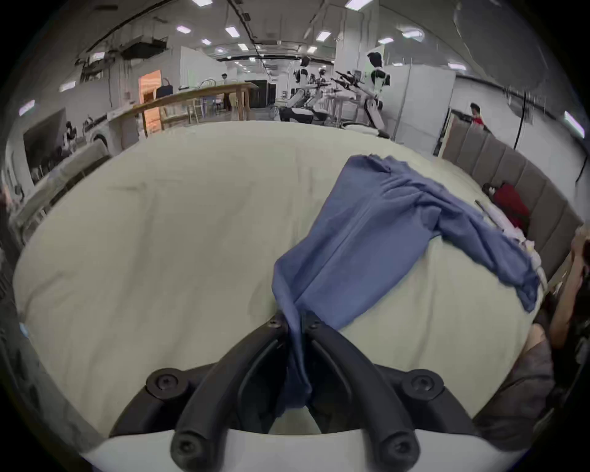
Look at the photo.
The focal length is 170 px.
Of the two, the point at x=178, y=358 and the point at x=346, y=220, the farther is the point at x=346, y=220.
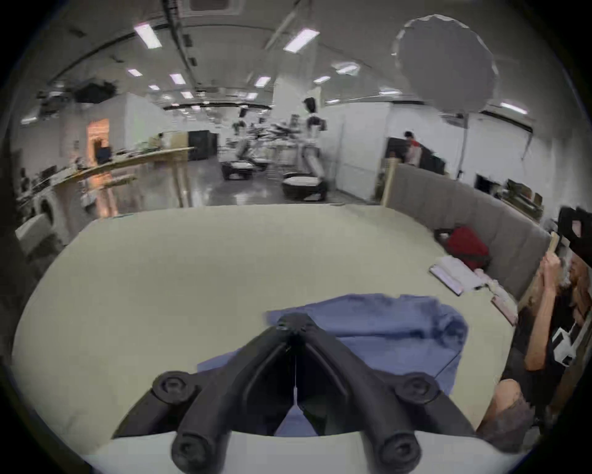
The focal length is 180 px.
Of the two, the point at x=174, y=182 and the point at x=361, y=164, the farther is the point at x=361, y=164.
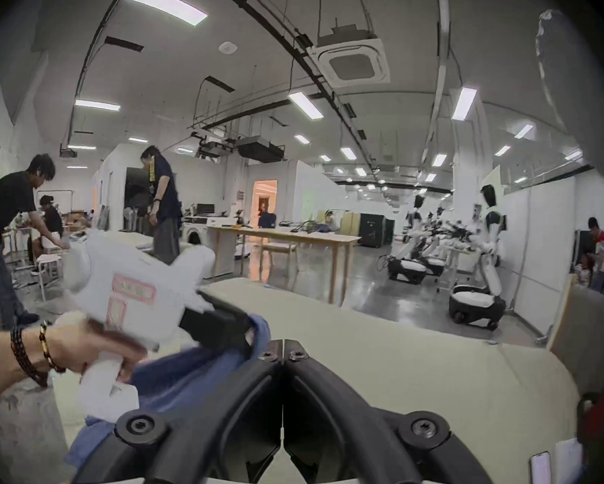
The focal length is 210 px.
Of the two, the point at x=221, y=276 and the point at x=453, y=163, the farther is the point at x=453, y=163.
